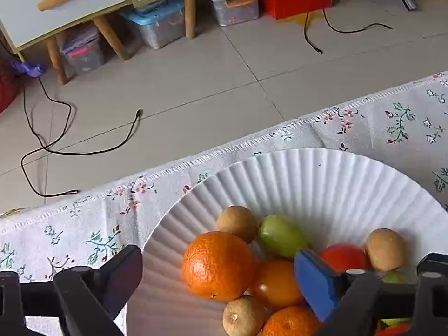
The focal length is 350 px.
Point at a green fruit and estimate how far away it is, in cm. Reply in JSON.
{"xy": [281, 236], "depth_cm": 20.2}
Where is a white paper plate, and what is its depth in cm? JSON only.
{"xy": [322, 172], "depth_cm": 22.9}
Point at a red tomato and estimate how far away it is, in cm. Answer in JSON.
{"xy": [340, 258], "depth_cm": 18.7}
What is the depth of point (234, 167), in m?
0.24
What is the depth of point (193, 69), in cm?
95.8
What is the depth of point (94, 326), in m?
0.07
